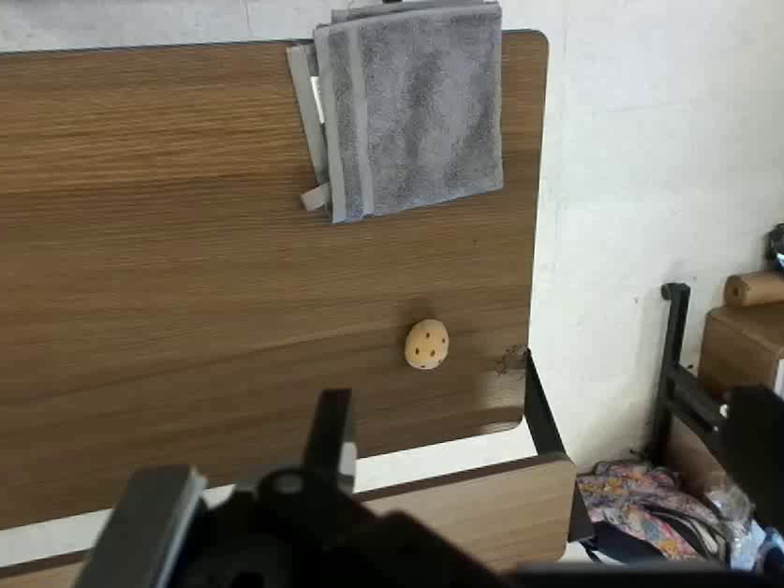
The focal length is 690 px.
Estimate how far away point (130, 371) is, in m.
0.665
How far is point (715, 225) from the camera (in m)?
1.523
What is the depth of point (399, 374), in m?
0.746
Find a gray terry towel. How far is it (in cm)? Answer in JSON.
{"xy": [408, 62], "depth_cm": 59.5}
